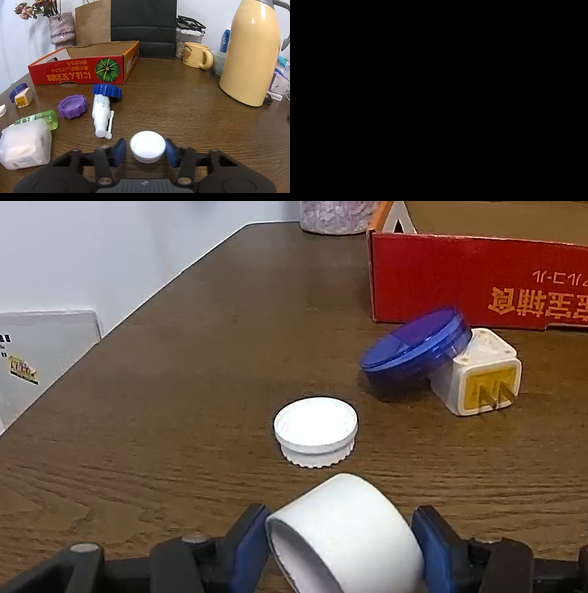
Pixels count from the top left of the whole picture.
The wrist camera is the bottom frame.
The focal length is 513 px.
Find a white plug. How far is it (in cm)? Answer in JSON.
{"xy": [478, 379], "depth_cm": 26.4}
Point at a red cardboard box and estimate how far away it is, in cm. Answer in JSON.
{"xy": [560, 290], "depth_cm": 34.3}
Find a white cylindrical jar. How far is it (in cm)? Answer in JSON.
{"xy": [347, 568], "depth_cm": 11.9}
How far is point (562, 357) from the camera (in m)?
0.330
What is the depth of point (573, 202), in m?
0.506
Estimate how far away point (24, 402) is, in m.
1.037
